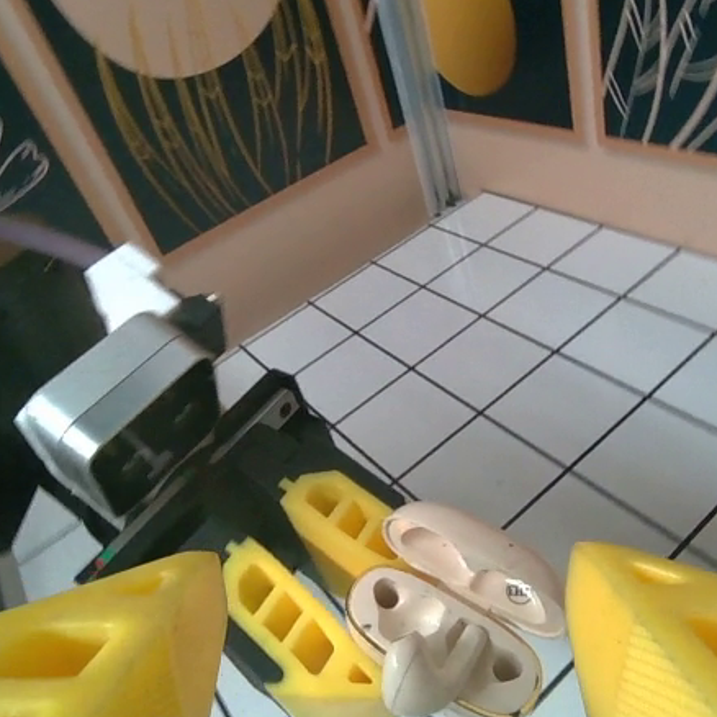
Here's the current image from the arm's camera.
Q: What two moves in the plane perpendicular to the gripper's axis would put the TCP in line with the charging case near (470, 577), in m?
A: 0.023 metres to the right / 0.061 metres down
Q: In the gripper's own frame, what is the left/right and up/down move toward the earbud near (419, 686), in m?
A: 0.007 metres to the right / 0.063 metres down
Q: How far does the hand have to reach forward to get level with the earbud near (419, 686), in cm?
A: 2.8 centimetres
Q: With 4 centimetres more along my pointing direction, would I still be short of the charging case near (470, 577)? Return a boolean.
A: true
